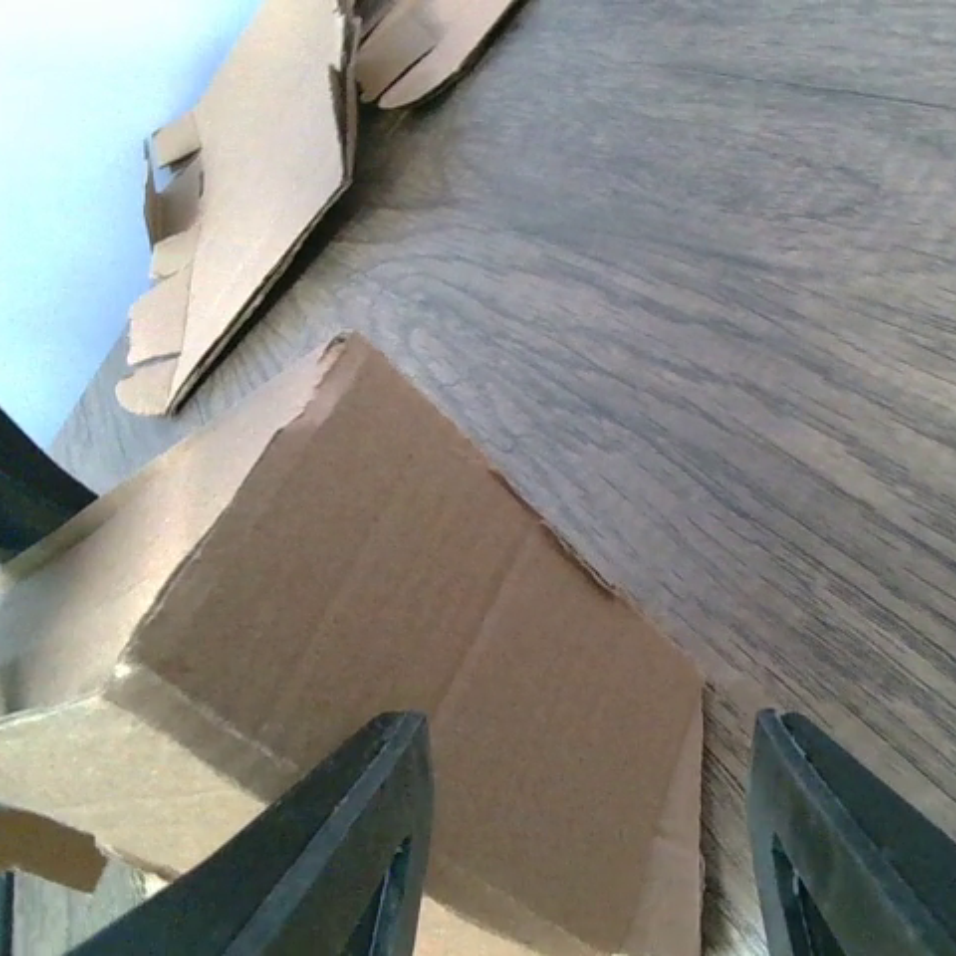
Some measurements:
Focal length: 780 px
The alignment correction needed for the small cardboard box located at [321, 566] in the gripper's own frame is 3 centimetres to the left and 2 centimetres up.
